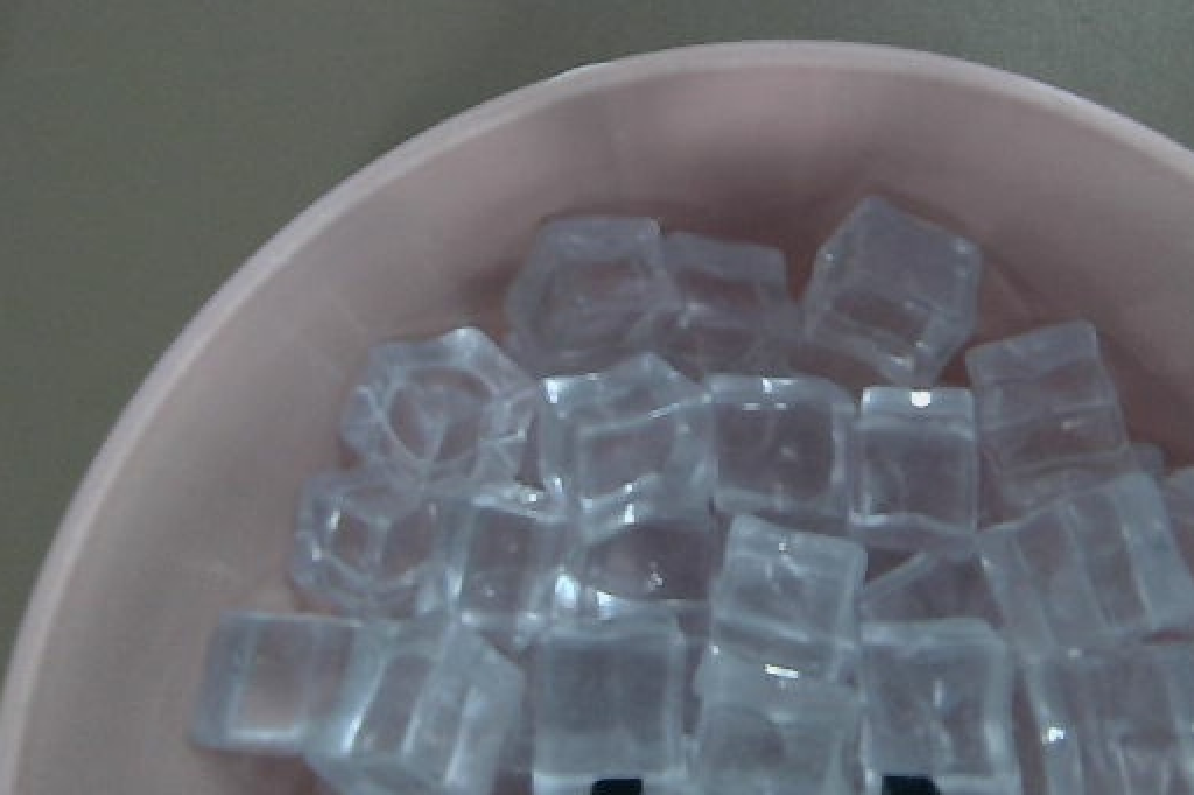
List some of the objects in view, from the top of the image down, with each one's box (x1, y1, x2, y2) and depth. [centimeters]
- clear plastic cube: [802, 196, 982, 387]; 18.4 cm
- clear plastic cube: [506, 217, 681, 375]; 18.5 cm
- clear plastic cube: [658, 233, 800, 378]; 18.9 cm
- clear plastic cube: [965, 322, 1136, 515]; 17.6 cm
- clear plastic cube: [340, 326, 536, 480]; 18.3 cm
- clear plastic cube: [541, 354, 714, 536]; 18.1 cm
- clear plastic cube: [707, 375, 854, 532]; 18.3 cm
- clear plastic cube: [849, 387, 979, 553]; 17.9 cm
- clear plastic cube: [289, 466, 452, 618]; 17.7 cm
- clear plastic cube: [445, 487, 569, 650]; 17.6 cm
- clear plastic cube: [711, 515, 865, 678]; 17.3 cm
- clear plastic cube: [191, 613, 357, 755]; 16.8 cm

